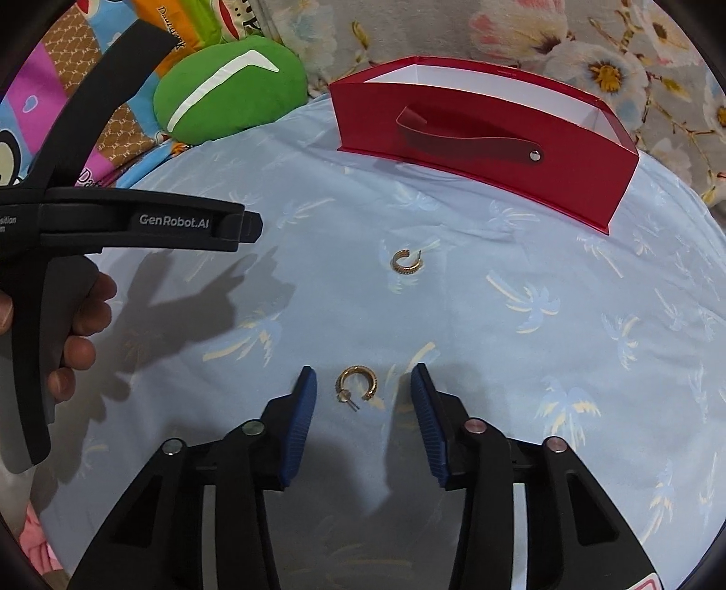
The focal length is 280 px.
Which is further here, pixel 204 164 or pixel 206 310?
pixel 204 164

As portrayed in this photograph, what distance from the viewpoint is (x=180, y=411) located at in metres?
0.120

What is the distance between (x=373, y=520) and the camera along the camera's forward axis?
8.8 cm

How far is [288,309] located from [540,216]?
0.219m

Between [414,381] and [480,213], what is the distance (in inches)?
6.27

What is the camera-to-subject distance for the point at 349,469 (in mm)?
103

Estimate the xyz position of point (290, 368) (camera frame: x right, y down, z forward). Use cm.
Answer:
(-3.7, 3.1, 13.5)

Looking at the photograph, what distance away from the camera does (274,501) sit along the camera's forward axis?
0.094 m

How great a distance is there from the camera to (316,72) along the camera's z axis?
0.484 metres

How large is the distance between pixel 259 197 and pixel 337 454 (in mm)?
239

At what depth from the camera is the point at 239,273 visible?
181 millimetres

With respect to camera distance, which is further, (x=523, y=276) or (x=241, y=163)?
(x=241, y=163)

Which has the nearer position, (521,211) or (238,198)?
(521,211)

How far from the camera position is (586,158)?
0.525ft

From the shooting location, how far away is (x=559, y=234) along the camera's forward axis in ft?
0.623

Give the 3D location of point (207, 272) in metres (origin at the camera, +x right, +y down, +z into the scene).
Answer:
(-0.116, -0.024, 0.185)

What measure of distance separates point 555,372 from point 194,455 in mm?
161

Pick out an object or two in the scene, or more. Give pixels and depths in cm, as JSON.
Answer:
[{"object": "red box", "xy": [480, 150], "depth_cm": 20.5}]
